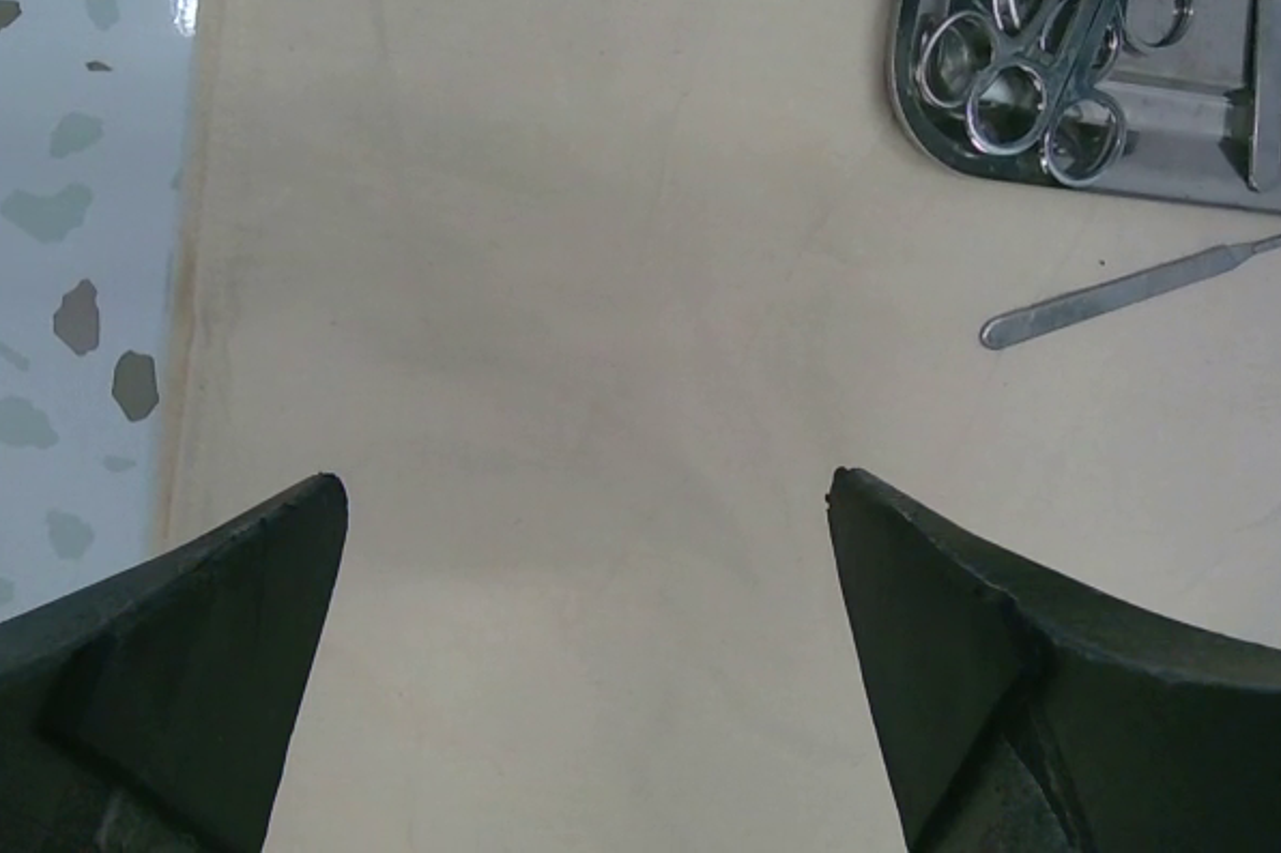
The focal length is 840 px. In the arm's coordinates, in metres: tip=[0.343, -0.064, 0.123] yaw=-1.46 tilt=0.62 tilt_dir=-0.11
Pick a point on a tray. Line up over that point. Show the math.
Tray: at (923, 145)
Going straight down, the gripper lands at: (544, 341)
Gap right in the image ≈ 0.113 m
Gap up in the image ≈ 0.059 m
Image right, in the arm's axes = (cos(yaw), sin(yaw)) = (cos(-1.46), sin(-1.46)) = (0.111, -0.994)
Image up, in the arm's axes = (-sin(yaw), cos(yaw)) = (0.994, 0.111)
Move = gap right × image right + gap up × image up = 0.113 × (0.111, -0.994) + 0.059 × (0.994, 0.111) = (0.071, -0.106) m
Target = tip + move = (0.343, -0.064) + (0.071, -0.106) = (0.414, -0.170) m
Length of the move = √(0.071² + (-0.106)²) = 0.128 m
Lined up already (within 0.02 m)? 0.128 ≥ 0.02, so no
